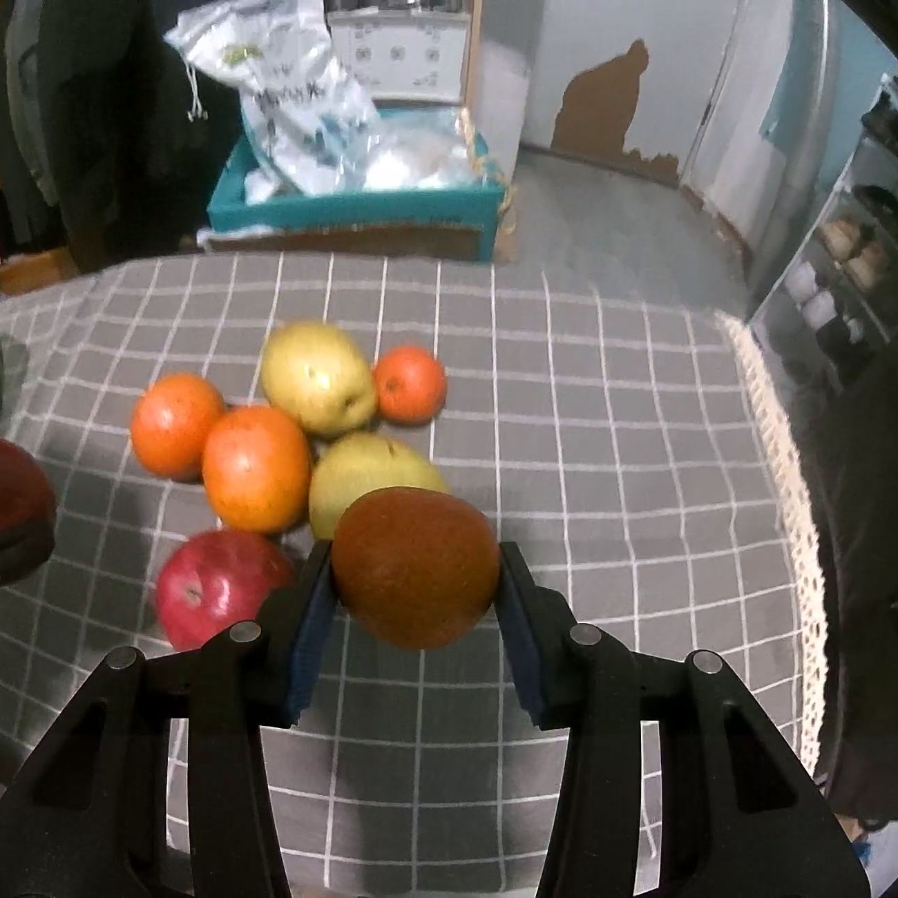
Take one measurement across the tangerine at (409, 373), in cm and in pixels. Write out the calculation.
Physical span ≈ 4.5 cm
Edge pixels: (404, 345), (418, 423)
Span in pixels = √((418 - 404)² + (423 - 345)²) = 79 px
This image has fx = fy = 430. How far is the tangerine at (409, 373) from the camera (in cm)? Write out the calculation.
Depth = focal length × physical span / span in pixels = 430 × 4.5 / 79 = 24.5 cm
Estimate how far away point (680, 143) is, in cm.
109.0
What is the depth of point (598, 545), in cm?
22.8
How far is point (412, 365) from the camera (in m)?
0.23
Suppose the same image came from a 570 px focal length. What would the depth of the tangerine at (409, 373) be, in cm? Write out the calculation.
Depth = focal length × physical span / span in pixels = 570 × 4.5 / 79 = 32.5 cm
